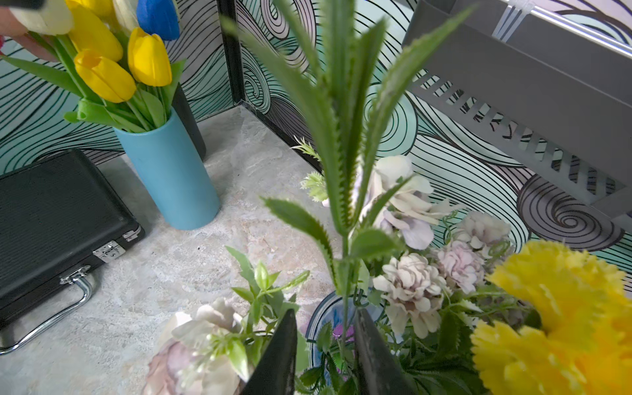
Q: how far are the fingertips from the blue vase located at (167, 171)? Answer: around 13.1 inches
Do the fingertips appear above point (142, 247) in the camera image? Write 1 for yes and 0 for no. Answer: 0
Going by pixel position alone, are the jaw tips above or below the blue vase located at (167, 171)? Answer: below
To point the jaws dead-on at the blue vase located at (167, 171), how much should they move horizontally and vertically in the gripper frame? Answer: 9.0 inches to the left, 1.1 inches down
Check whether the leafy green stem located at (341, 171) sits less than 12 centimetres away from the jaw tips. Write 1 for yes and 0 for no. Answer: 1
